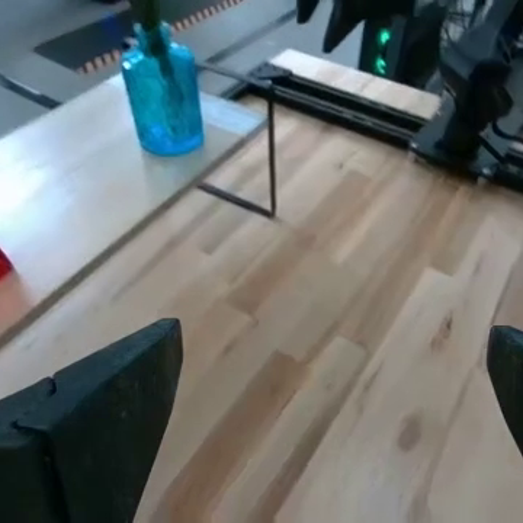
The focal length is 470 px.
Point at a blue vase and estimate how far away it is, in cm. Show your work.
Pixel: (159, 66)
Endpoints: (154, 36), (171, 154)
Apparent size = sqrt((171 - 154)^2 + (154 - 36)^2) = 119 px
True size: about 10.2 cm
Depth = focal length * true size / apparent size = 470 * 10.2 / 119 = 40.3 cm
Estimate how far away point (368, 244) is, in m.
0.59
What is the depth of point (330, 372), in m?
0.47
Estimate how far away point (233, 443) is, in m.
0.42
